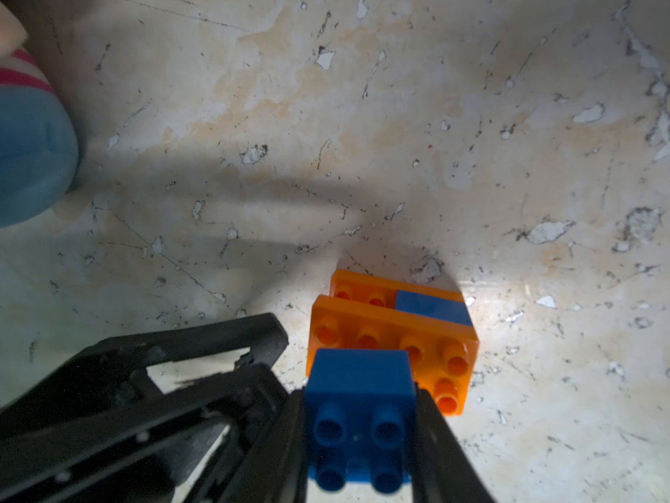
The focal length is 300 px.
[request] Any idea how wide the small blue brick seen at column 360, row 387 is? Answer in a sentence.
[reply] I'd put it at 0.029 m.
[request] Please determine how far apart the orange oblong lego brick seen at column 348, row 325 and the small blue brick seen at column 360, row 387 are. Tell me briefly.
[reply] Looks like 0.032 m.
